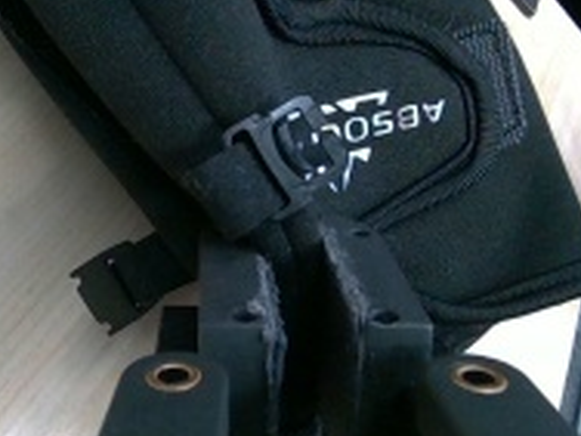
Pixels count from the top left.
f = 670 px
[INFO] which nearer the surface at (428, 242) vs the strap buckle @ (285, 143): the strap buckle @ (285, 143)
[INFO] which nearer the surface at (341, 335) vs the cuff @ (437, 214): the surface at (341, 335)
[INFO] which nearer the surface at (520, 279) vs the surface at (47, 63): the surface at (47, 63)
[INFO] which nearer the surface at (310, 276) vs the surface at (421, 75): the surface at (310, 276)
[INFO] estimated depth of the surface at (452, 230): 14.5 cm
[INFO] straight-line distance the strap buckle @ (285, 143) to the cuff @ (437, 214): 5.4 cm
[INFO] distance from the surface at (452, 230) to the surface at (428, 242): 0.7 cm
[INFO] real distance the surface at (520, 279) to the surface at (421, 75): 5.3 cm
